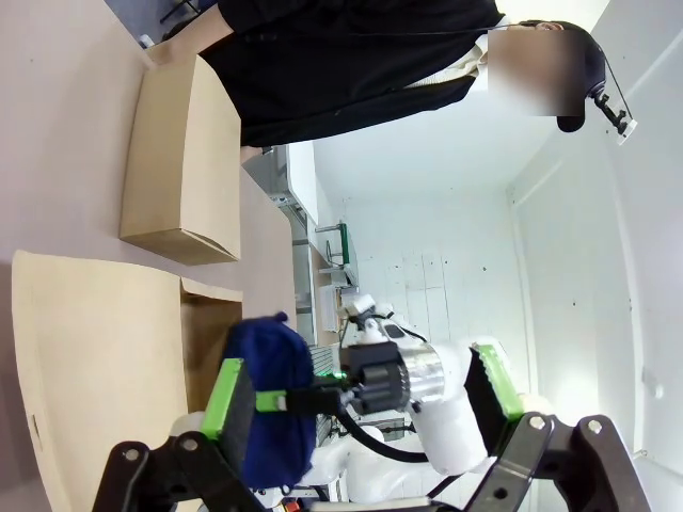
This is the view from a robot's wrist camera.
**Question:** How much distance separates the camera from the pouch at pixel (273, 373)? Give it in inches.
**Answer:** 16.9 in

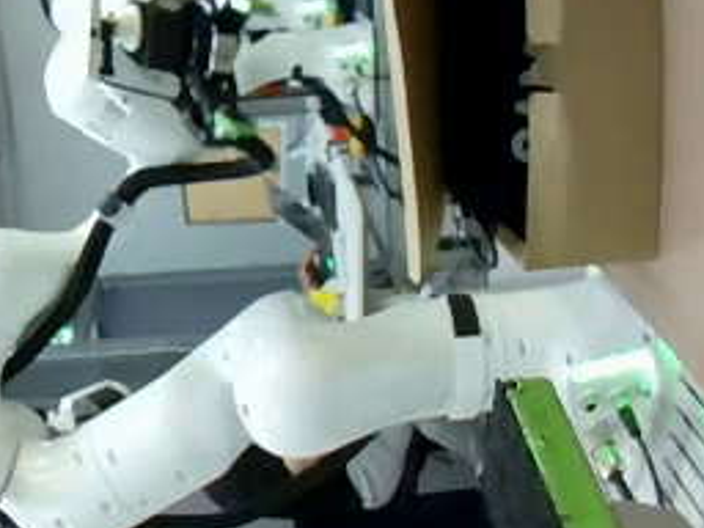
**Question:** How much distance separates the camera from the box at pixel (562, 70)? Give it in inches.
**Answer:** 21.3 in

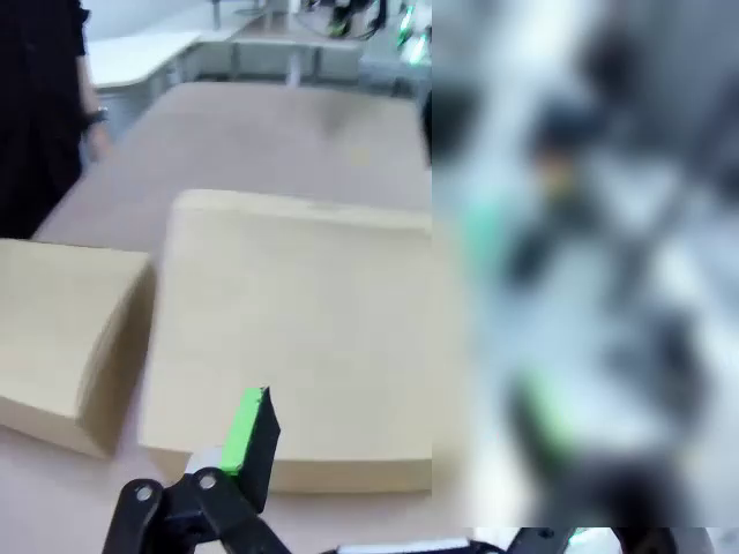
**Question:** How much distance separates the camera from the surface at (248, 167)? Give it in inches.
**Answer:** 25.8 in

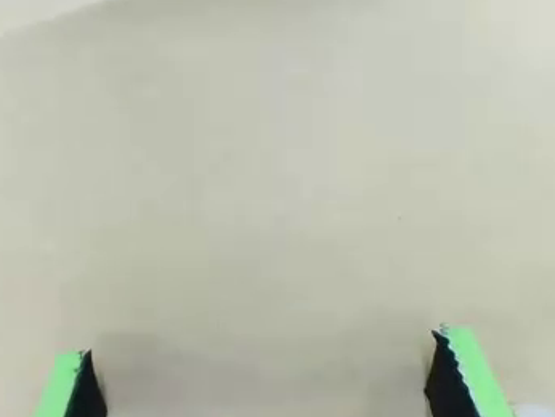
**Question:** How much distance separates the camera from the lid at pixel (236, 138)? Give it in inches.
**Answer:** 5.2 in

